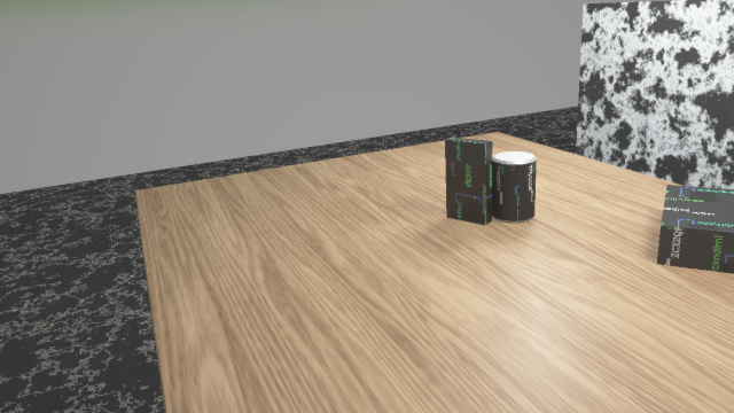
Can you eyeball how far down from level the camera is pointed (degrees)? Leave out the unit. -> 19
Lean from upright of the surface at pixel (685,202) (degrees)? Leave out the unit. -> 90
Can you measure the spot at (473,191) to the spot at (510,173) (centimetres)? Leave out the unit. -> 6.9
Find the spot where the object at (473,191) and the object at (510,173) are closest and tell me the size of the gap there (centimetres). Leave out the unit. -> 0.9
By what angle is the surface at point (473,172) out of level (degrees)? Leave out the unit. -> 90
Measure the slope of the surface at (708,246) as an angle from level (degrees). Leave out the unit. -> 90
